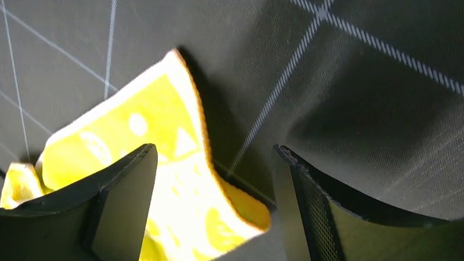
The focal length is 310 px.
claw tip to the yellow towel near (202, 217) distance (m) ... 0.080
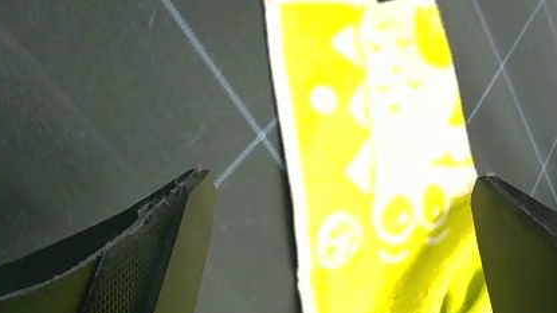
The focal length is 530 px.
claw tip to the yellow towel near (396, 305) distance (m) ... 0.169
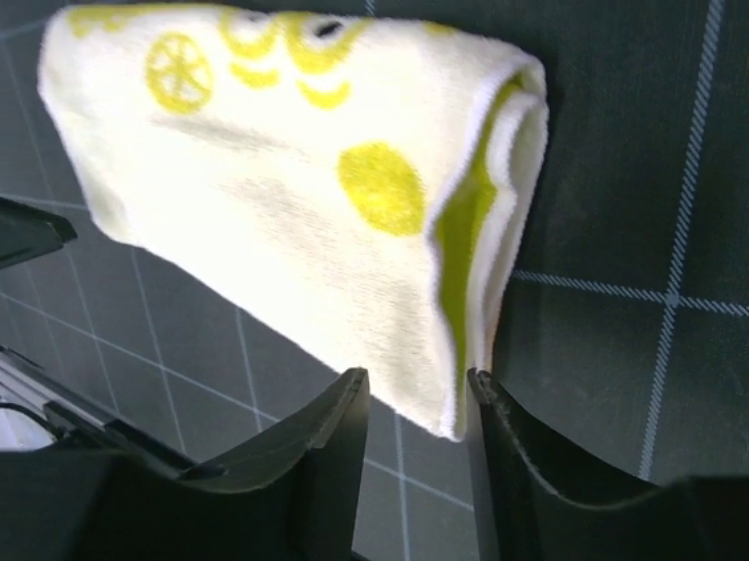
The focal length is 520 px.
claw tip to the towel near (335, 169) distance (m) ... 0.080
